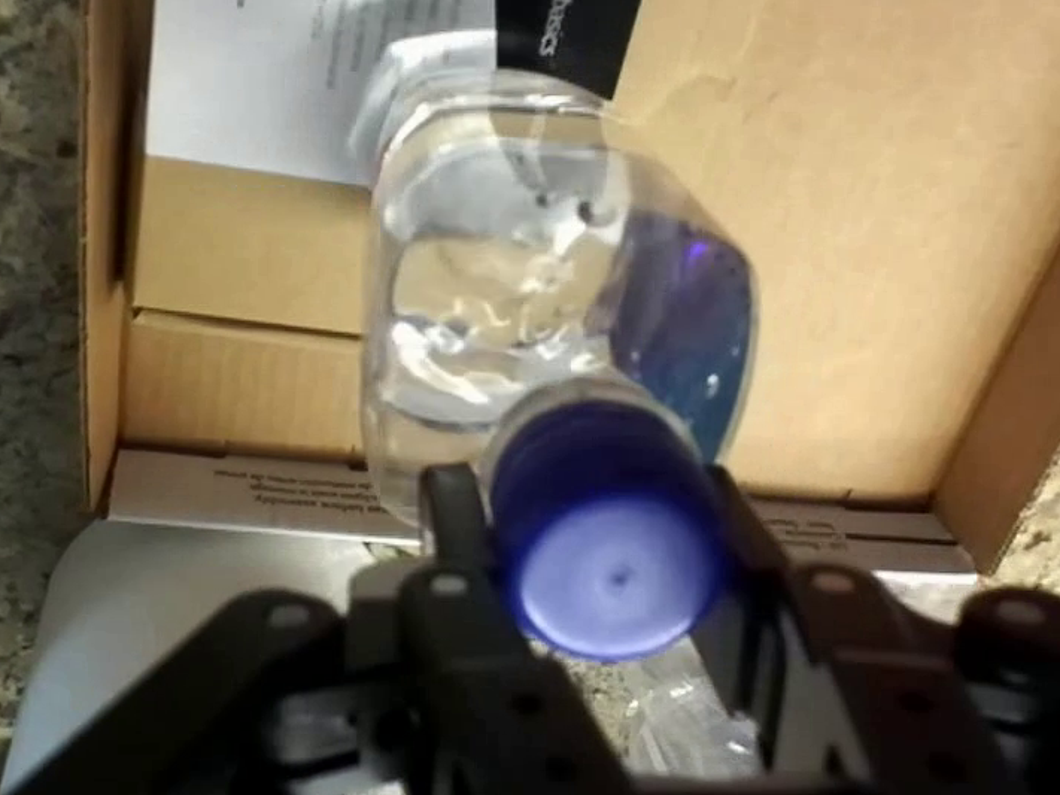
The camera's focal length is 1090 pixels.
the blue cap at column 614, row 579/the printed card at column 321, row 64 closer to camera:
blue cap
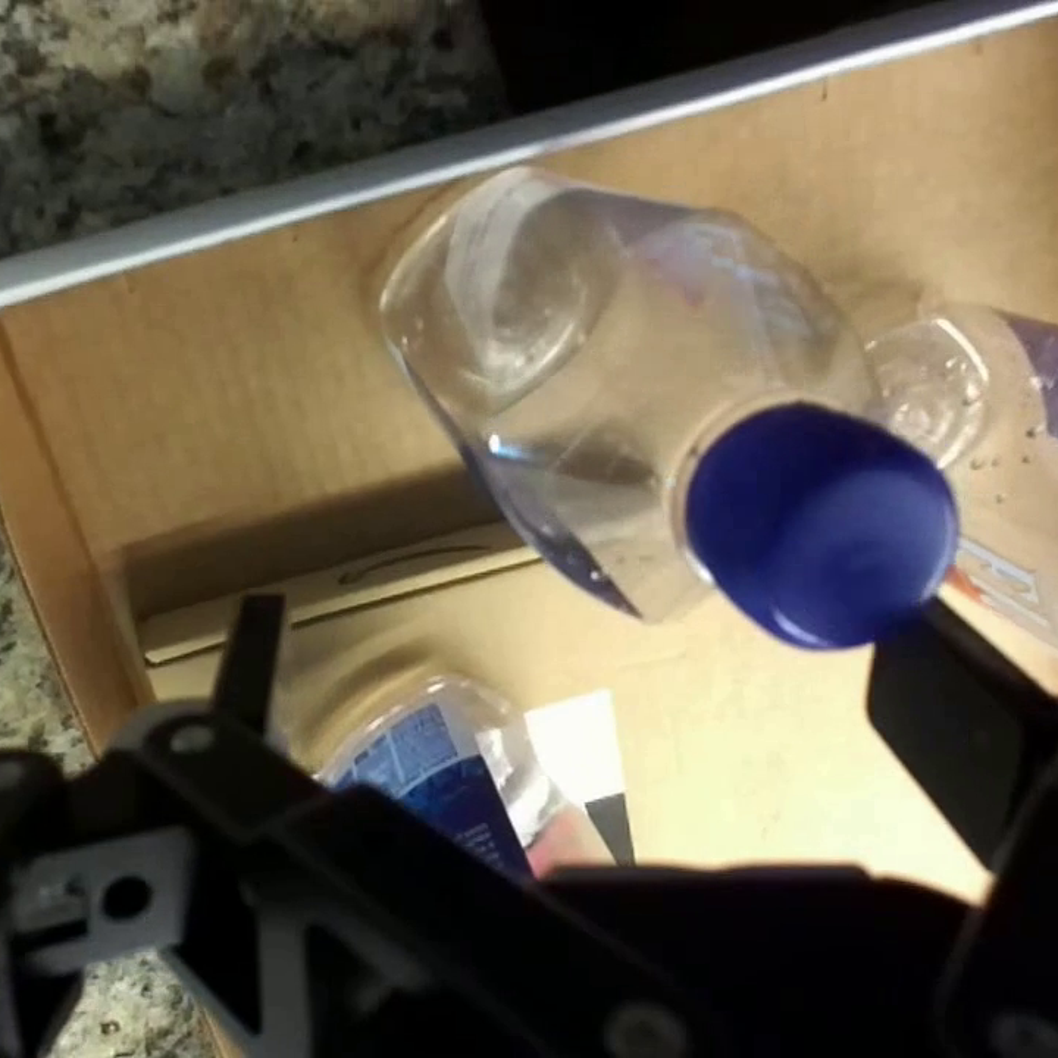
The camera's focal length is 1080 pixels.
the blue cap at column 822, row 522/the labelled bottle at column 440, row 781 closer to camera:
blue cap
